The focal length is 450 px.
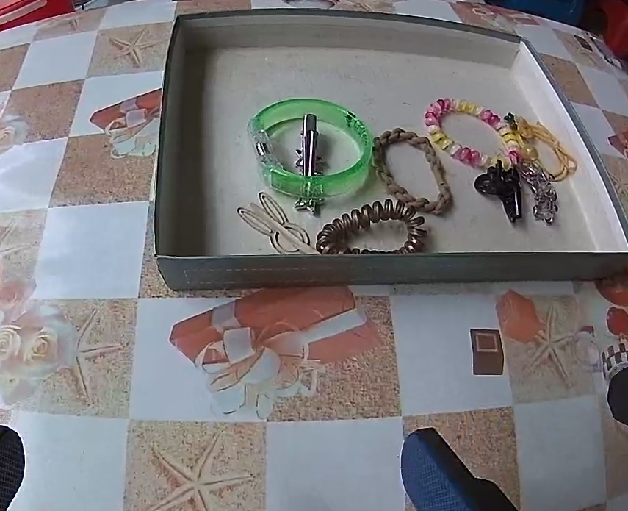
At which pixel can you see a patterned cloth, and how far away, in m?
[192,488], 0.181 m

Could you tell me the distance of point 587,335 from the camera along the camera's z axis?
245 mm

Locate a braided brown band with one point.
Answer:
[416, 165]

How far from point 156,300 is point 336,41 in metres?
0.24

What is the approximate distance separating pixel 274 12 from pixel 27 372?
0.29 metres

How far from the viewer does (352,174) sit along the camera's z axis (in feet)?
0.81

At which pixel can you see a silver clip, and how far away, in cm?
[309,157], 26.1 cm

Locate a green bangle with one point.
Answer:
(283, 120)

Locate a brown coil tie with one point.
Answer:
(372, 229)

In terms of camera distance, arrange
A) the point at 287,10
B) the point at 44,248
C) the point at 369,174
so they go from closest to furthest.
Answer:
1. the point at 44,248
2. the point at 369,174
3. the point at 287,10

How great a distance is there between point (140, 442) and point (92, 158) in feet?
0.61

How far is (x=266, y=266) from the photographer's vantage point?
0.21 meters

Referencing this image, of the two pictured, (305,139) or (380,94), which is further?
(380,94)

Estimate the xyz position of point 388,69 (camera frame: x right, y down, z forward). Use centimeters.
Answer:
(6.3, -14.3, 32.9)

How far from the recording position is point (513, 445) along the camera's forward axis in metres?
0.21

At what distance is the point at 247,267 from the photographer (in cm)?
20.7

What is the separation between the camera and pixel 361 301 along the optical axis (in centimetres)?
23.7

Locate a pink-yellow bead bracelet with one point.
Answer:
[449,135]

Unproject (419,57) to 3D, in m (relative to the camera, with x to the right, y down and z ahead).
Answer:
(0.093, -0.162, 0.344)

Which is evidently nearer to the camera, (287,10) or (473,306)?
(473,306)

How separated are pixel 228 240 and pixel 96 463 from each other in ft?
0.44

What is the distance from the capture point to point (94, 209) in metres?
0.25

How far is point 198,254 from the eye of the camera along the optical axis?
235mm
